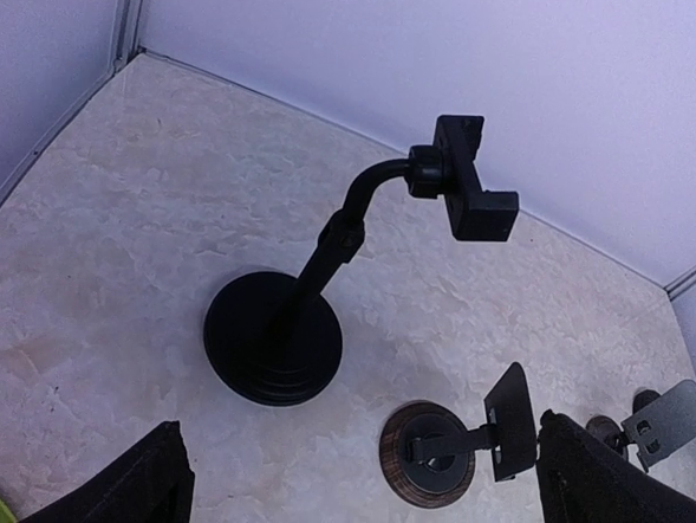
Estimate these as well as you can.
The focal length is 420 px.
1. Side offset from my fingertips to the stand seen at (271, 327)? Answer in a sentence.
With respect to the gripper tips, the lateral displacement of the stand seen at (271, 327) is 6.6 centimetres to the left.
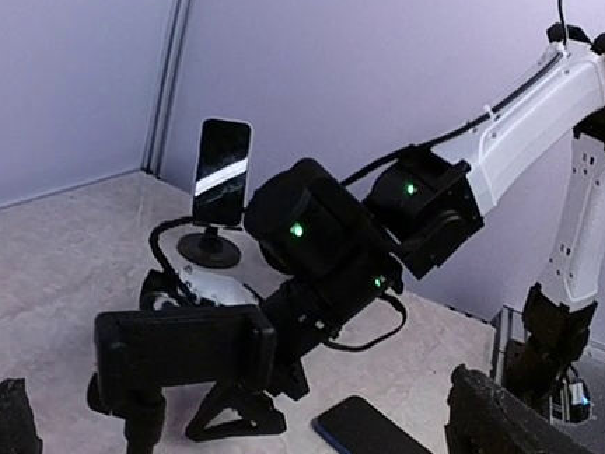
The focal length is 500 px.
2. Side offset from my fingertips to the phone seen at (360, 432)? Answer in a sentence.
With respect to the gripper tips, the lateral displacement of the phone seen at (360, 432) is 12.0 centimetres to the right.
